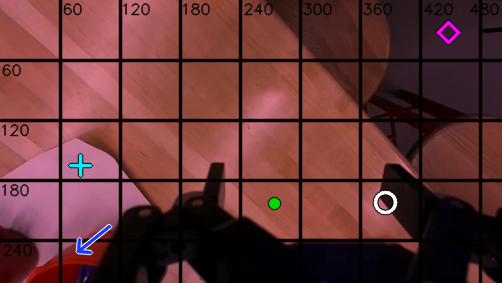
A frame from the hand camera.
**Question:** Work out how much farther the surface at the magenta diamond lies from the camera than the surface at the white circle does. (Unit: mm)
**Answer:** 1005 mm.

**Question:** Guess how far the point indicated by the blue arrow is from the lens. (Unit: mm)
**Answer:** 332 mm.

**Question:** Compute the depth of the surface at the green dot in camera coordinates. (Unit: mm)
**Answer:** 382 mm.

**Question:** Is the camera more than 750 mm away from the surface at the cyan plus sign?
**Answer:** Nope.

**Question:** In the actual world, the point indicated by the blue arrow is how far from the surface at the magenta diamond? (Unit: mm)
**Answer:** 1412 mm.

